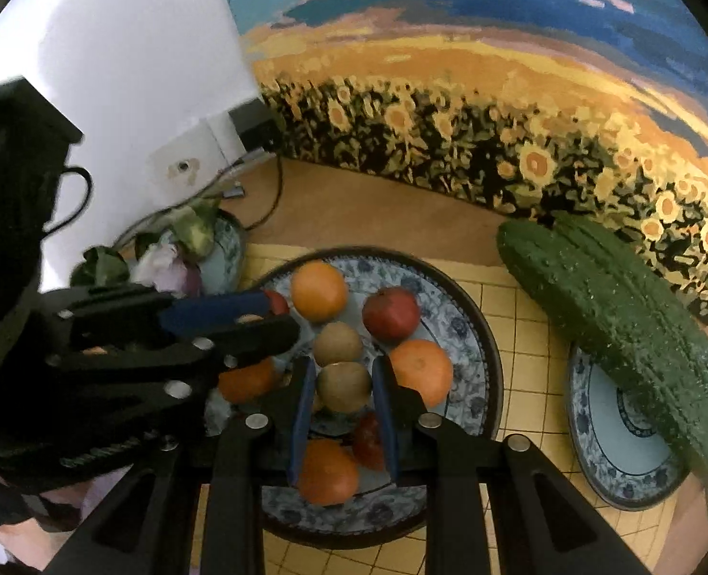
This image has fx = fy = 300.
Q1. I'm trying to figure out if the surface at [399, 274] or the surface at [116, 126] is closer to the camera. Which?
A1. It looks like the surface at [399, 274] is nearer.

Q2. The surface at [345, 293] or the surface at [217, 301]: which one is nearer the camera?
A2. The surface at [217, 301] is in front.

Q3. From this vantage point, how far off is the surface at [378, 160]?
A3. About 0.255 meters.

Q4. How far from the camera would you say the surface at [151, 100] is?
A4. About 0.216 meters.

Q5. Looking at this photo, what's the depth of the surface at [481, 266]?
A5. The camera is 0.189 meters from the surface at [481, 266].

